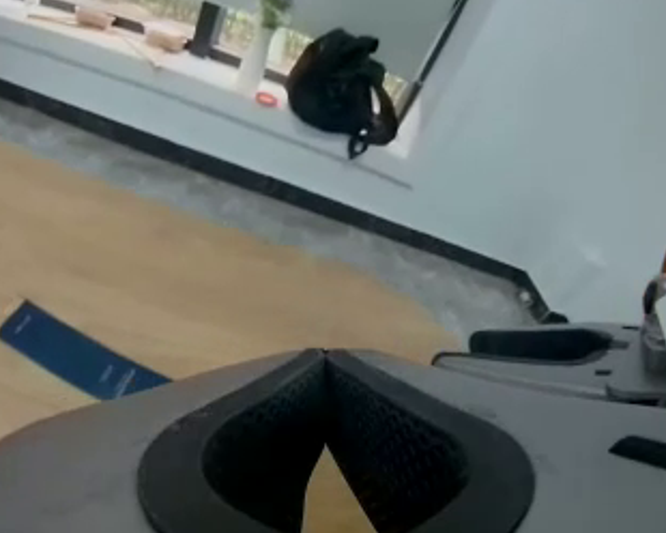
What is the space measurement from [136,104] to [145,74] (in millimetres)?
130

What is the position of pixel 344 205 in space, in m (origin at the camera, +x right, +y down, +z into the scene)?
(0.049, -0.245, 1.292)

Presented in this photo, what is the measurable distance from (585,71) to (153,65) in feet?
5.23

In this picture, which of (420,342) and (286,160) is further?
(286,160)

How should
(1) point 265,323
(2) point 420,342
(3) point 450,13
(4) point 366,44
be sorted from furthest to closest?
(3) point 450,13
(4) point 366,44
(2) point 420,342
(1) point 265,323

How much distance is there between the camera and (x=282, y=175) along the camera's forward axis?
119.0cm

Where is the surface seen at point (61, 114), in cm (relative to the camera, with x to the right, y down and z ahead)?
(-111.4, -55.9, 97.0)

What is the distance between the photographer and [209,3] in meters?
0.90

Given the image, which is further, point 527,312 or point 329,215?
point 527,312

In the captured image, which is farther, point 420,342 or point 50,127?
point 50,127

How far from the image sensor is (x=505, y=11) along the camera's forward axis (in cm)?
77.8

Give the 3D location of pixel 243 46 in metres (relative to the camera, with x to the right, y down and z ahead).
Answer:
(-0.365, -0.885, 1.087)

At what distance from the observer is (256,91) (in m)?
1.00

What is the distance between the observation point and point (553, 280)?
1.51m

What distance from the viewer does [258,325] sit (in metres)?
0.35

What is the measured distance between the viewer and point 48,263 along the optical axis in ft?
0.88

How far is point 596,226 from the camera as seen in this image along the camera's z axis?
52.04 inches

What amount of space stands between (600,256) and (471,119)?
914 mm

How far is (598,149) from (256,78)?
1.46 metres

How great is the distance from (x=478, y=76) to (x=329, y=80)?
523mm

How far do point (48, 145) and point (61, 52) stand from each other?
35.4 centimetres

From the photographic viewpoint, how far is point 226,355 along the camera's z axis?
308 mm

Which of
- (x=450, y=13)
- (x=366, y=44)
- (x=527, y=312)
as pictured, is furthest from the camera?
(x=527, y=312)
